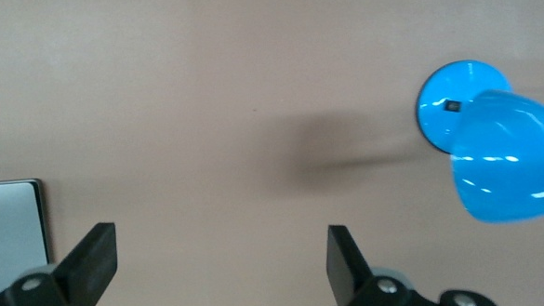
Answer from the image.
### Along the gripper frame's vertical axis, how far is the lamp located at <471, 114> from where the gripper points?
Up by 3.2 cm

### Is the lamp located at <471, 114> on the left or right of the gripper as seen in the photo?
Right

### how far do the fingers have to go forward to get to the lamp located at <471, 114>
14.4 cm

